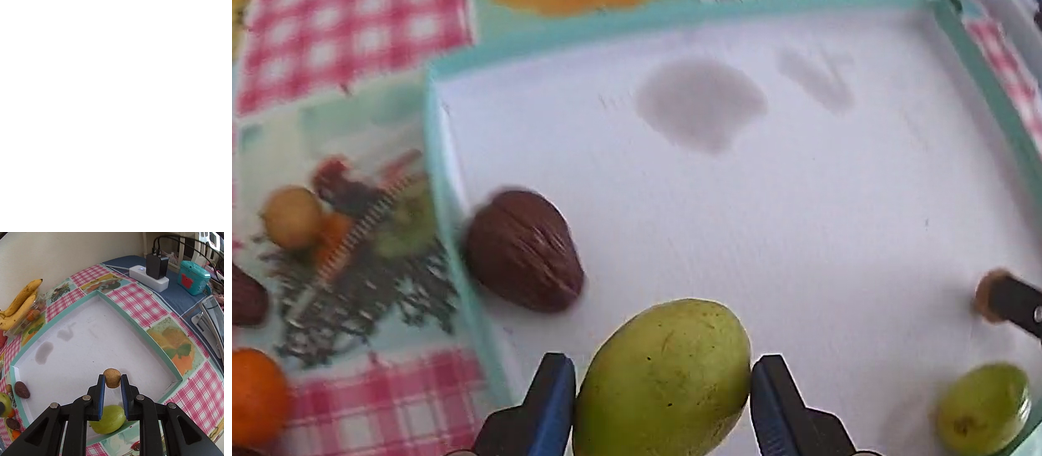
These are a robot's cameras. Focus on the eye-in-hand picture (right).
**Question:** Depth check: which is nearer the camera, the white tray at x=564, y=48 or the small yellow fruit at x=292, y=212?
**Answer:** The small yellow fruit.

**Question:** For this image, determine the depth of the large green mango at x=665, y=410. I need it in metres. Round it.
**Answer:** 0.10 metres.

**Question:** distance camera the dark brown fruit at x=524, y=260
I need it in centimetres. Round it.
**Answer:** 16 centimetres.

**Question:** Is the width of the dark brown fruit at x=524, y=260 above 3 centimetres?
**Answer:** Yep.

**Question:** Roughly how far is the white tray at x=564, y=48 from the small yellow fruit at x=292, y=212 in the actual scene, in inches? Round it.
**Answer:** 5 inches.

